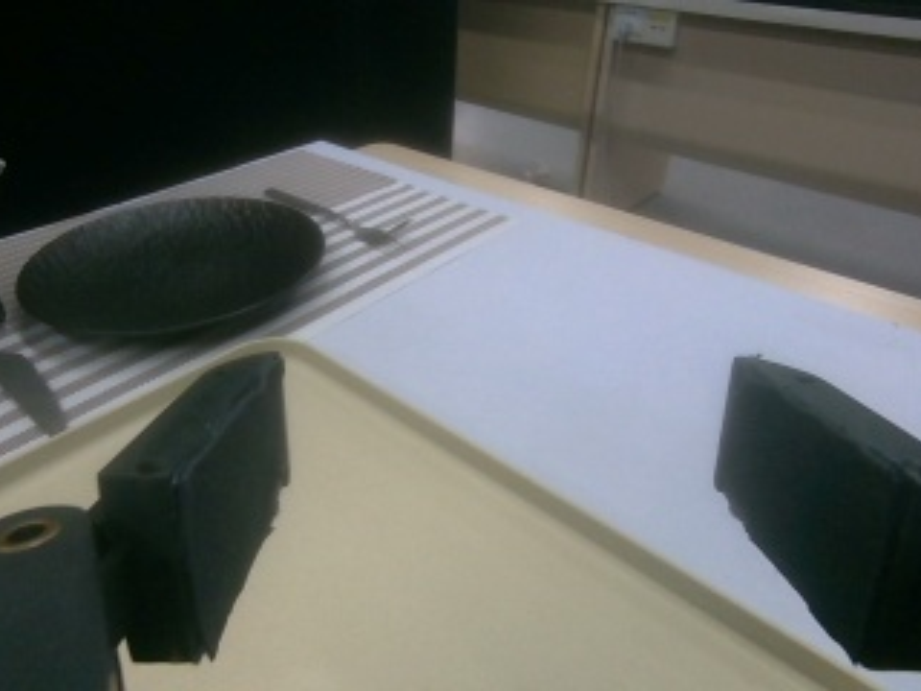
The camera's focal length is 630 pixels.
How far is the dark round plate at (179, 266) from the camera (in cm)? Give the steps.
Physical size: about 20.2 cm
Opposite edges: (20, 281), (320, 253)
Apparent size = sqrt((320 - 20)^2 + (281 - 253)^2) = 301 px
Depth = focal length * physical size / apparent size = 630 * 20.2 / 301 = 42.3 cm
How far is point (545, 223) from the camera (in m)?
0.553
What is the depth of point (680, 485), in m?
0.310
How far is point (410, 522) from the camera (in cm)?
28.5
